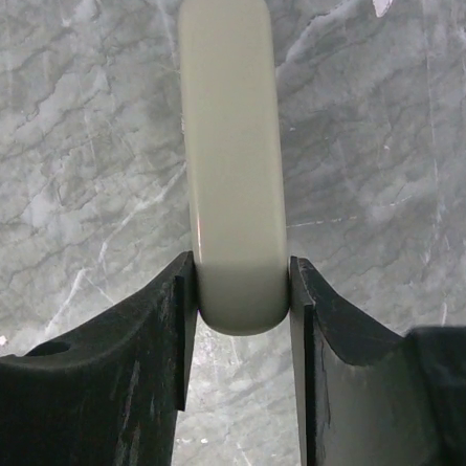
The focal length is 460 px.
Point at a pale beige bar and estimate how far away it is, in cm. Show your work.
Position in the image: (226, 47)
Endpoints: (187, 163), (280, 156)
Size in pixels = √((280 - 187)² + (163 - 156)²) = 93 px
Real size ≈ 2.8 cm
Distance from the camera = focal length × real size / size in pixels = 460 × 2.8 / 93 = 13.8 cm
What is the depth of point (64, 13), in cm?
16.4
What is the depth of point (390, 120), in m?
0.177
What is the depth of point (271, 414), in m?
0.199
